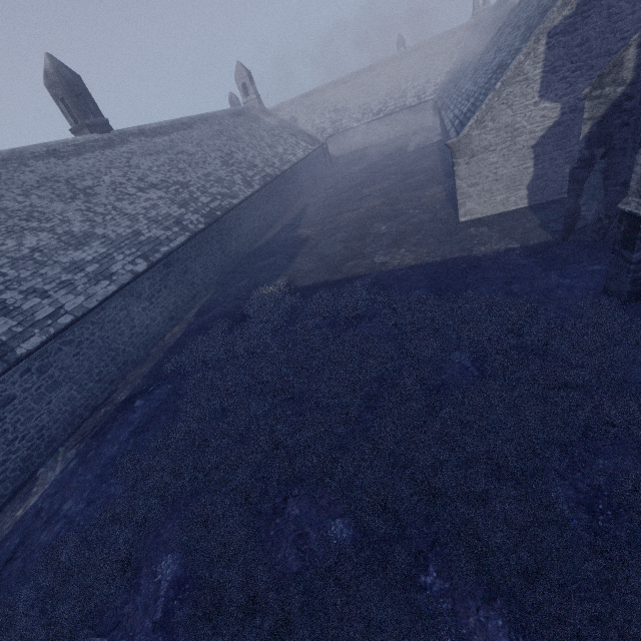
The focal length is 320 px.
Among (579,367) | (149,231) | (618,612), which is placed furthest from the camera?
(149,231)

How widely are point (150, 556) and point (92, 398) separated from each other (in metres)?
7.19

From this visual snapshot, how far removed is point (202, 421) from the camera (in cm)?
852

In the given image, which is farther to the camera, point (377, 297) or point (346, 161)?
point (346, 161)

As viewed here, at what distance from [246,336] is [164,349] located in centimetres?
445

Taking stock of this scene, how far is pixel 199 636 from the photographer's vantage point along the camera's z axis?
4.76 metres

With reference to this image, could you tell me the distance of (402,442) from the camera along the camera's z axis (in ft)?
20.2

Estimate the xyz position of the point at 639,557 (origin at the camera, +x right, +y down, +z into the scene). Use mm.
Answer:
(3754, 2787, 3771)

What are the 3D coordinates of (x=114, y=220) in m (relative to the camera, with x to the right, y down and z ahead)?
(-9.53, -4.62, 14.84)

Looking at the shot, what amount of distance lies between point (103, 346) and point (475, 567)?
42.0ft

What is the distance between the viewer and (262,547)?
5.64 metres

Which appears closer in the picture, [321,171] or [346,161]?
[321,171]

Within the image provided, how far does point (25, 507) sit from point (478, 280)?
14.2m

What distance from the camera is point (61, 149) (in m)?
17.2

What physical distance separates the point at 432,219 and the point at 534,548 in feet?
45.4

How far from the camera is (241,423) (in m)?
7.98

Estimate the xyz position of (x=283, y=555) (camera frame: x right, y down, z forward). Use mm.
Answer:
(-619, 3979, 5430)

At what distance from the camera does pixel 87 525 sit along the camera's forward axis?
717 cm

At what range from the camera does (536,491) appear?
4.73 m

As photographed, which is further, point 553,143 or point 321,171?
point 321,171

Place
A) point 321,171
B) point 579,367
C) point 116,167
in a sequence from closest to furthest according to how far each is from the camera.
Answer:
point 579,367, point 116,167, point 321,171

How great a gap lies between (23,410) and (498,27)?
3257 centimetres

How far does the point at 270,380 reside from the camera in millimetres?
9047
